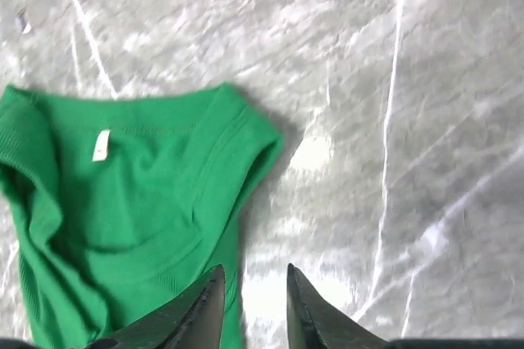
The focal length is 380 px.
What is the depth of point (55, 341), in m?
0.301
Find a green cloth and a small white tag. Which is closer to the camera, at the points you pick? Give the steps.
Green cloth: at (119, 230), depth ≈ 26.1 cm
Small white tag: at (99, 155), depth ≈ 23.7 cm
Comparison: 23.7 < 26.1
Closer: small white tag
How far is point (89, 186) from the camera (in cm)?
26.0
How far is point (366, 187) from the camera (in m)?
0.203
